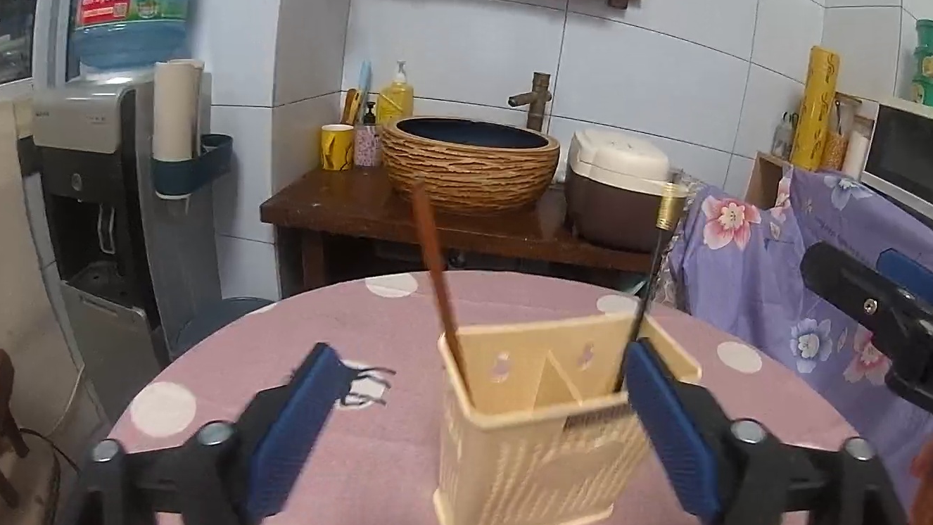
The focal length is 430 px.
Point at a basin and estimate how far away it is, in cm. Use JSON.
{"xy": [475, 165], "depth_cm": 77.1}
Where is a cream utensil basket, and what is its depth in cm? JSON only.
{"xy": [542, 445], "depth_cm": 19.5}
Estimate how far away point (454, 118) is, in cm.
107.9
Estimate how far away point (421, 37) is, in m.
1.08
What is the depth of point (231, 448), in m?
0.07
